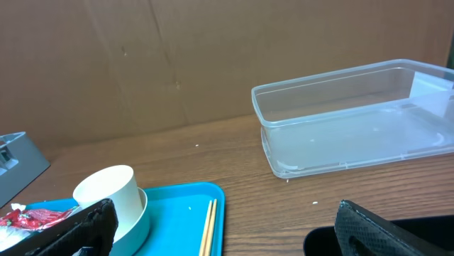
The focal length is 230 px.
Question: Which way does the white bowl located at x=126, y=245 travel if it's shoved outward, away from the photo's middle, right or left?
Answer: left

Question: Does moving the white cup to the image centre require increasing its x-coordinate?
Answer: yes

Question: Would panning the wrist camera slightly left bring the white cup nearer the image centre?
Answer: yes

